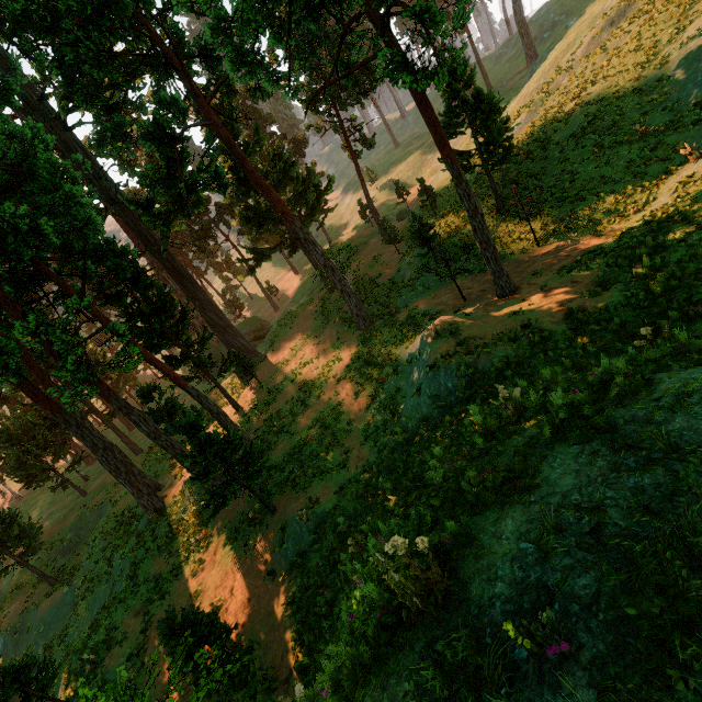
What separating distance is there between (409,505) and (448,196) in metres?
32.0

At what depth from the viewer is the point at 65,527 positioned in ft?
92.9

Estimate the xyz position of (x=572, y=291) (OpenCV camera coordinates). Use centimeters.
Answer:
(793, -214, 1259)

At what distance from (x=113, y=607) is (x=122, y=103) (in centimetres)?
2872

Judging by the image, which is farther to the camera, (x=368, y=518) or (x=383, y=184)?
(x=383, y=184)

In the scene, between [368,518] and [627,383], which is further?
[368,518]

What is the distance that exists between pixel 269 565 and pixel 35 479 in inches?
1074

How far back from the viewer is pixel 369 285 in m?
31.0

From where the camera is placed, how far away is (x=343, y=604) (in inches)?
286

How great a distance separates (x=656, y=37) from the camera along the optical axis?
19.0m

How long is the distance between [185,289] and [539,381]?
27399mm

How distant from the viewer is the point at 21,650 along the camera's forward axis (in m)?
21.5

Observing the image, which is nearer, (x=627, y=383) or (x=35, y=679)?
(x=627, y=383)

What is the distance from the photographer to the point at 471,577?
326cm

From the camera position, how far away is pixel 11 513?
2327cm

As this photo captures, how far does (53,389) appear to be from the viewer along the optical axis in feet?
44.5

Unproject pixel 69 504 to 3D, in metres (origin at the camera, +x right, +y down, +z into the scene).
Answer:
(-26.48, 14.40, 33.03)

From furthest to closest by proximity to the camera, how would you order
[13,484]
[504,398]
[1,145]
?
[13,484], [1,145], [504,398]

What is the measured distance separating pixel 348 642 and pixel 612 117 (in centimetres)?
2556

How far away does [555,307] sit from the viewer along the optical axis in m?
12.3

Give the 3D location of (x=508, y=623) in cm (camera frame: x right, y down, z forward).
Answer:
(105, 182, 234)

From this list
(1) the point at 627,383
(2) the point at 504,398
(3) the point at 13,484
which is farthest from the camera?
(3) the point at 13,484

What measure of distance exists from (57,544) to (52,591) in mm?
5181
